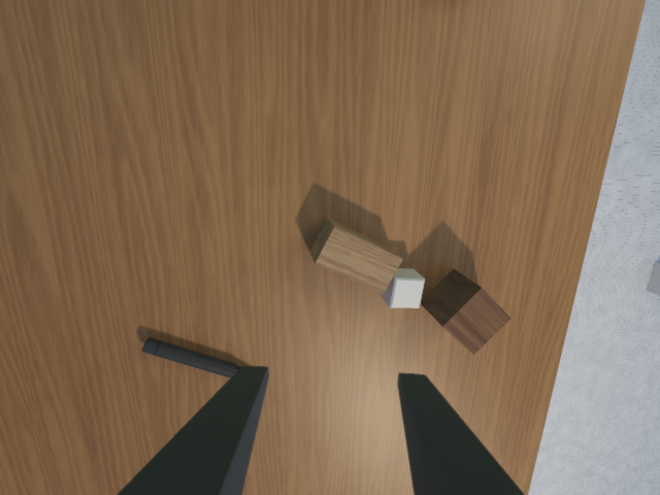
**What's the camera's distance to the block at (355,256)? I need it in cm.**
26.4cm.

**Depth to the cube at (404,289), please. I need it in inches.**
11.1in.

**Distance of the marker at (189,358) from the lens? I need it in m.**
0.280m.

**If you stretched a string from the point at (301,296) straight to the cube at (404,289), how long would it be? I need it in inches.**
3.3in.

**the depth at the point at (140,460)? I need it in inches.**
12.2in.

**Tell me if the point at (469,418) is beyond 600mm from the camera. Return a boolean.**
False

